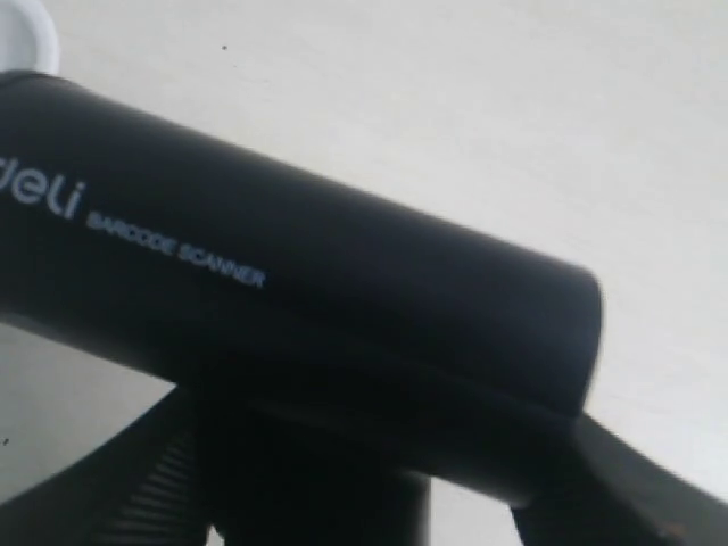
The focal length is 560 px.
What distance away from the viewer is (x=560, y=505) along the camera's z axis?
0.288 feet

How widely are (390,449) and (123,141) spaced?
0.203ft

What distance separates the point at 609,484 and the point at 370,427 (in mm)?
33

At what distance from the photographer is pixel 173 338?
0.081m

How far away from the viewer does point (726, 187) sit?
0.260 m

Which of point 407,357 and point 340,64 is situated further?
point 340,64

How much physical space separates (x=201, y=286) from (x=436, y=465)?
0.146 ft

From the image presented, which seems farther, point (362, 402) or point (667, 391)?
point (667, 391)

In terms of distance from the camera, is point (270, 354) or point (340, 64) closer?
point (270, 354)

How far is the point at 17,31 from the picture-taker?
0.212 metres

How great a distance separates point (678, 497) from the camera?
0.072 m

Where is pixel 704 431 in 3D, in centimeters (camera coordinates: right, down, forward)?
(13.3, 7.0, 22.1)

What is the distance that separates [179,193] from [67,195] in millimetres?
15

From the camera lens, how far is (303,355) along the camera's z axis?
0.079m

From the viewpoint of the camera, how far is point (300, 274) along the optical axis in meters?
0.079

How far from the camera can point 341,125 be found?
23.2 centimetres

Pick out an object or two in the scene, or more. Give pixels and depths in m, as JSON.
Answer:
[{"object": "scanner", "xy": [283, 307], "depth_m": 0.079}, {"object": "white tray", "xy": [23, 32], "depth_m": 0.212}]

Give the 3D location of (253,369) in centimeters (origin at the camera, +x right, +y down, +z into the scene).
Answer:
(-1.6, 1.7, 8.1)
